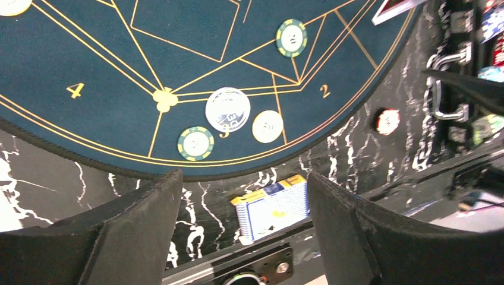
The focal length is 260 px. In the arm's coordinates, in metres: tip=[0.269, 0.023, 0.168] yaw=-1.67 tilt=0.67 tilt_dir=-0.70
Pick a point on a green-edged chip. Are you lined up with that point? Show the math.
Green-edged chip: at (197, 142)
Where the gripper would land if lowered vertically: (189, 119)
Gap right in the picture ≈ 0.007 m
Gap up in the picture ≈ -0.026 m
Picture right, in the arm's axes = (cos(yaw), sin(yaw)) = (cos(-1.67), sin(-1.67)) = (-0.099, -0.995)
Picture up, in the arm's axes = (-sin(yaw), cos(yaw)) = (0.995, -0.099)
Move = gap right × picture right + gap up × picture up = 0.007 × (-0.099, -0.995) + (-0.026) × (0.995, -0.099) = (-0.027, -0.004) m
Goal = tip + move = (0.269, 0.023) + (-0.027, -0.004) = (0.242, 0.019) m
Length of the move = √((-0.027)² + (-0.004)²) = 0.027 m
Lined up (within 0.02 m)? 0.027 ≥ 0.02, so no
